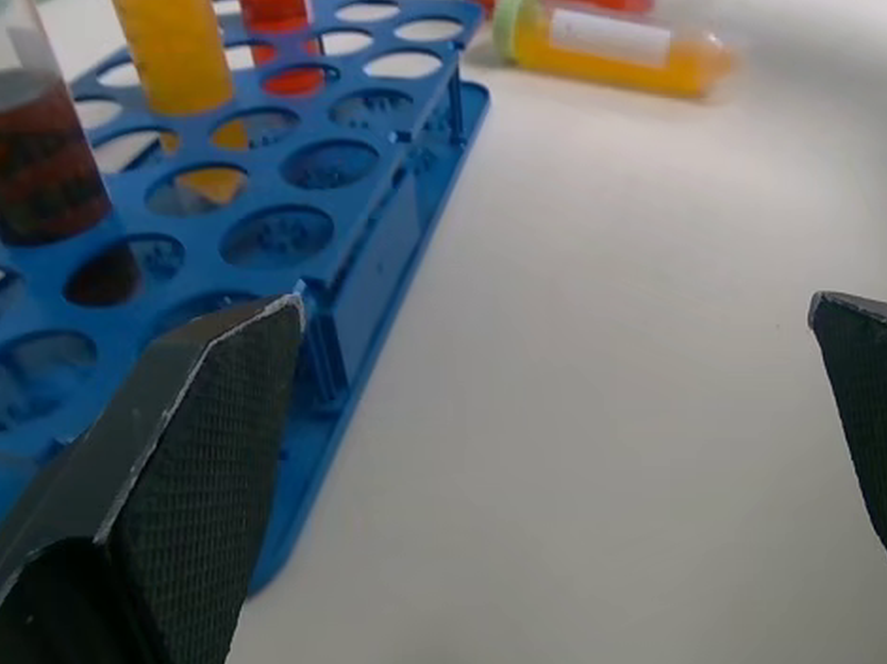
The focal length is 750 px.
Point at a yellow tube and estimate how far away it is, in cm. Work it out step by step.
Pixel: (574, 42)
Edges: (495, 20), (720, 78)
Size in pixels = sqrt((720 - 495)**2 + (78 - 20)**2) = 232 px
True size ~ 10.9 cm
Distance from the camera = focal length * true size / size in pixels = 750 * 10.9 / 232 = 35.2 cm
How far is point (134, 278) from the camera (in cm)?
19.4
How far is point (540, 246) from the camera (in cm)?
25.1
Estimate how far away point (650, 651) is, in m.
0.144
